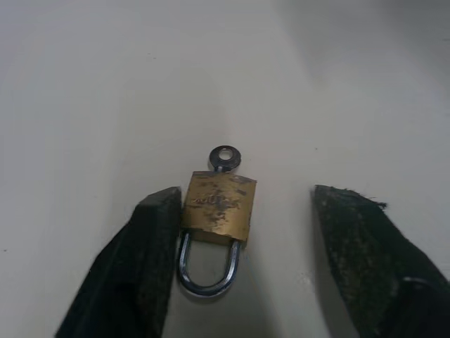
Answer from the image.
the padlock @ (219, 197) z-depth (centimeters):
9.4
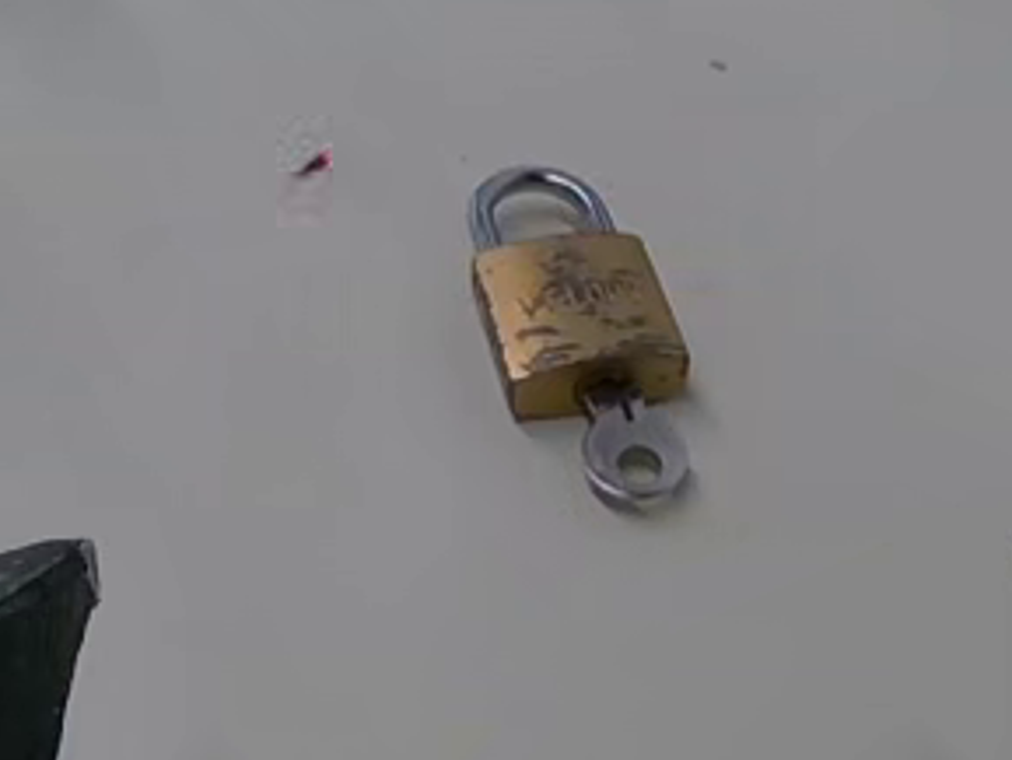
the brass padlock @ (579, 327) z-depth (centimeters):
17.9
